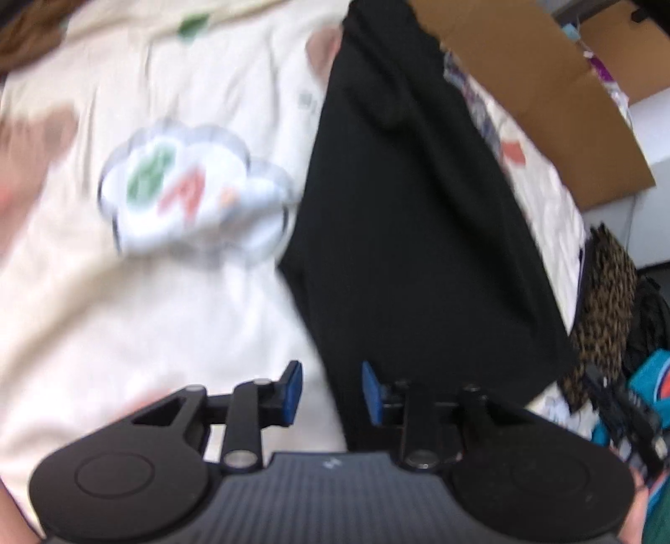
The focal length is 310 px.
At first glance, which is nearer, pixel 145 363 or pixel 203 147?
pixel 145 363

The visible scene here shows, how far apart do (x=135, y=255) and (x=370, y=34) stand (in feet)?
1.157

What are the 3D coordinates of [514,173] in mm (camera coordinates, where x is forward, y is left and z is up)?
(385, -273, 180)

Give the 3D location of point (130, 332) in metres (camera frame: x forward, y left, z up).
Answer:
(0.172, 0.135, -0.027)

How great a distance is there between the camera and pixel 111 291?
167mm

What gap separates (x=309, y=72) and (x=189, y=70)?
12.4 centimetres

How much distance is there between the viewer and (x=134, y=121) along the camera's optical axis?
0.188m

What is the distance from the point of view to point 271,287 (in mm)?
217

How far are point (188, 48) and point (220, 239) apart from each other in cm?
22.2

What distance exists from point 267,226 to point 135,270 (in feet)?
0.332

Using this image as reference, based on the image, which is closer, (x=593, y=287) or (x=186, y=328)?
(x=186, y=328)

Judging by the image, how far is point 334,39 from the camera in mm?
285

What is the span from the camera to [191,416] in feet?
0.253

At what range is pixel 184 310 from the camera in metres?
0.189

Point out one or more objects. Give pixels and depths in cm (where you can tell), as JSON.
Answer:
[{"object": "bed sheet", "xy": [126, 314], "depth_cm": 17.1}, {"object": "black garment", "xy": [419, 234]}]

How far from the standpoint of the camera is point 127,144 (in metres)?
0.184

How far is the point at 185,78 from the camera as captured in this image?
0.211 m

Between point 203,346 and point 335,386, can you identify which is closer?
point 203,346
